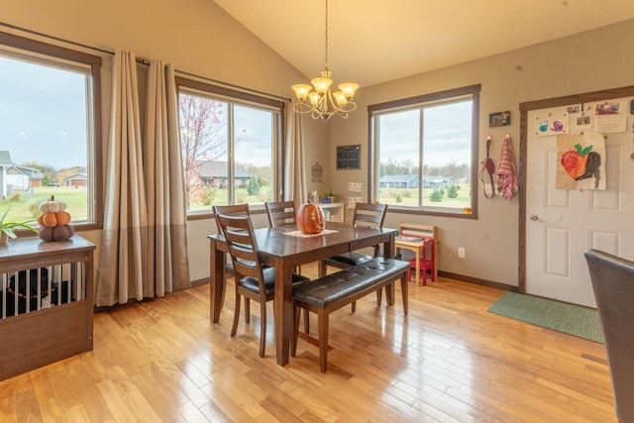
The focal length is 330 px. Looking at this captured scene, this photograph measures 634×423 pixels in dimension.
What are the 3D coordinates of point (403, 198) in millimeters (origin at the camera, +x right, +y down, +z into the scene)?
(1170, -174, 4395)

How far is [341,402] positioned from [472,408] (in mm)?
681

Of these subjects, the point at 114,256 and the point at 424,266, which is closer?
the point at 114,256

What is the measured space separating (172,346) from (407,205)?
3.19m

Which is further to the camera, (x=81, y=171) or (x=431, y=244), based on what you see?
(x=431, y=244)

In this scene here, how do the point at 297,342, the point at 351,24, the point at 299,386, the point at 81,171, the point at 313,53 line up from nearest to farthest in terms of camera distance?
the point at 299,386 < the point at 297,342 < the point at 81,171 < the point at 351,24 < the point at 313,53

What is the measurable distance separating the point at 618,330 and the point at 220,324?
2486 millimetres

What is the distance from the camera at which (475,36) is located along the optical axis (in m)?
3.30

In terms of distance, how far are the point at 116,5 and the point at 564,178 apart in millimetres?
4467

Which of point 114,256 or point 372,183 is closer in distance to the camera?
point 114,256

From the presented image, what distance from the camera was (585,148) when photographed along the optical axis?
118 inches

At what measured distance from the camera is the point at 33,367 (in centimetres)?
203

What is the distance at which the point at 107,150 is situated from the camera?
9.64ft

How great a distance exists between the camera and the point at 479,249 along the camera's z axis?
3.71 m

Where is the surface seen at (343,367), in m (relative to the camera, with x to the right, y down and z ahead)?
(0.17, 1.00, 2.08)

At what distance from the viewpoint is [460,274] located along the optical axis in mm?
3898

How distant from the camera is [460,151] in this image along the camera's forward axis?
12.6 feet

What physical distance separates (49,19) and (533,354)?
4.46m

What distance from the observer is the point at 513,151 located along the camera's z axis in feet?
11.2

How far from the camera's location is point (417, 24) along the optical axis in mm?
3293

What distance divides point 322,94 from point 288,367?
83.6 inches

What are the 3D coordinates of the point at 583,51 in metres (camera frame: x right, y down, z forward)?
(2.45, -1.47, 2.99)

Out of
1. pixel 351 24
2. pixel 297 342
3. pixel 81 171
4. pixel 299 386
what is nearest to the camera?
pixel 299 386
